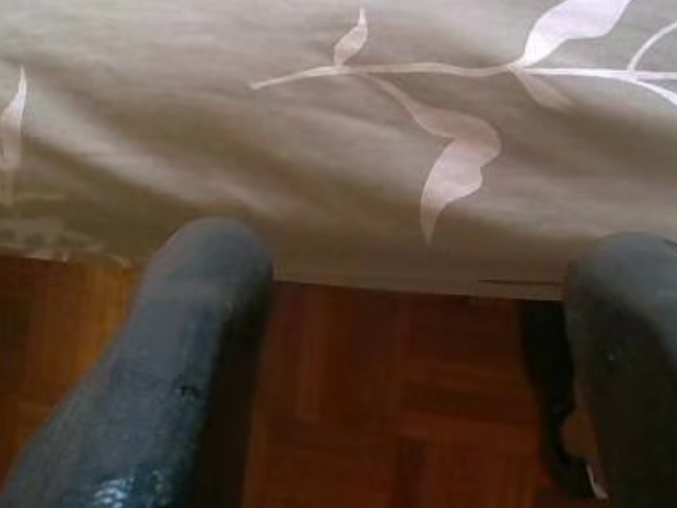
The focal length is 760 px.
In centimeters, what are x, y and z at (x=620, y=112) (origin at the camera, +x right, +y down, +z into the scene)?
(9.7, -4.9, 25.3)

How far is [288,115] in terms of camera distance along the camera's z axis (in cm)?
27.8

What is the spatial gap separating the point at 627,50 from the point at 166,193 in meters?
0.182

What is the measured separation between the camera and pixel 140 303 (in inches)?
2.98

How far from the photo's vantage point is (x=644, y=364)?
3.00 inches

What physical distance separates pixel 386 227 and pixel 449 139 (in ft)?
0.144

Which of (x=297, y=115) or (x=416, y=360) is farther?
(x=416, y=360)

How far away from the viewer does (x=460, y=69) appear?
262 mm

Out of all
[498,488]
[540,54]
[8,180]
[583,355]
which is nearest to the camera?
[583,355]

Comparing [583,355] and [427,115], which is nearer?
[583,355]

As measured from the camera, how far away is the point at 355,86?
27.1 centimetres

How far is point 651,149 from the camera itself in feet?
0.835

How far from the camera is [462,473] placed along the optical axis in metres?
0.753

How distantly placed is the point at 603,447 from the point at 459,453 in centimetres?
68.9

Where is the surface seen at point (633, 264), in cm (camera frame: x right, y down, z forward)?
(3.5, 0.1, 8.9)

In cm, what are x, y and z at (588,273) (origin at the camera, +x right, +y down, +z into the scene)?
(3.3, 0.3, 9.7)

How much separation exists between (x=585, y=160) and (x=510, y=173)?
27 millimetres

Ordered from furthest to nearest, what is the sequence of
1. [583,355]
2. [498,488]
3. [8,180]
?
[498,488] > [8,180] > [583,355]

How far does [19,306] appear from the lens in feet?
2.783

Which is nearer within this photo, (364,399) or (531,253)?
(531,253)

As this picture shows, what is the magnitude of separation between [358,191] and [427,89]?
0.047 meters

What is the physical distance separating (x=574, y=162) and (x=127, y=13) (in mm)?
172

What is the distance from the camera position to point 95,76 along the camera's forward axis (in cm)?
28.1
